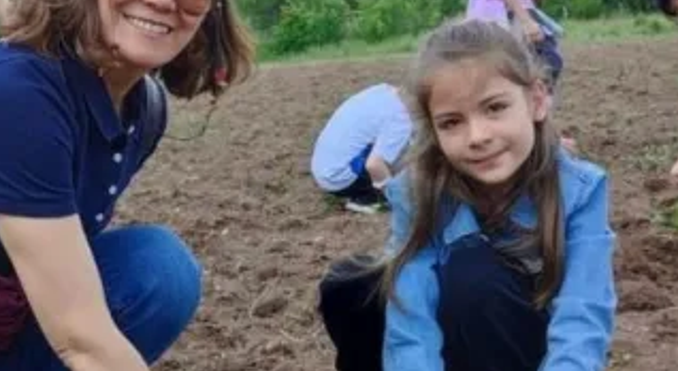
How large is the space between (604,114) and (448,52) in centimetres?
692

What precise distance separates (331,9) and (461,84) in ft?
102

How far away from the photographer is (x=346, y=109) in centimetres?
712

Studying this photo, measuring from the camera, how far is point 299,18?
104ft

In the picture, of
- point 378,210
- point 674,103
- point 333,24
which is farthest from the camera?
point 333,24

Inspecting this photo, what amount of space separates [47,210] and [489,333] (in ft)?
3.10

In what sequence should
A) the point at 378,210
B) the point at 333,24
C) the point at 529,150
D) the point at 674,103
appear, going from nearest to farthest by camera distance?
the point at 529,150, the point at 378,210, the point at 674,103, the point at 333,24

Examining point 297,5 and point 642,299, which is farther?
point 297,5

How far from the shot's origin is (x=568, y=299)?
2.90 metres

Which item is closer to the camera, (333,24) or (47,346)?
(47,346)

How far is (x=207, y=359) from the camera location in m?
4.48

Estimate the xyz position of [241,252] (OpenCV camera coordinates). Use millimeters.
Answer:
(-398, 276, 6059)

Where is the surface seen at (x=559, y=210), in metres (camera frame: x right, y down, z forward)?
(0.43, 0.05, 2.94)

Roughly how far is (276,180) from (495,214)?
499 cm

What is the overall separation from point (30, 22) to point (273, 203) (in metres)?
4.67

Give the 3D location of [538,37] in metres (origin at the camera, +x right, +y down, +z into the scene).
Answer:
(0.97, -0.72, 7.36)

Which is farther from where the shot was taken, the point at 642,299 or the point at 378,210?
the point at 378,210

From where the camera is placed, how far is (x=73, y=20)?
2.65 metres

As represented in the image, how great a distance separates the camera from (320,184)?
689cm

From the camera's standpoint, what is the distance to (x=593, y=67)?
1300cm

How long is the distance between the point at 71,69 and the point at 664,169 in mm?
5302

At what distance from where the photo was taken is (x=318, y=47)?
92.2ft

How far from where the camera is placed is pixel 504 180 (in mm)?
2985
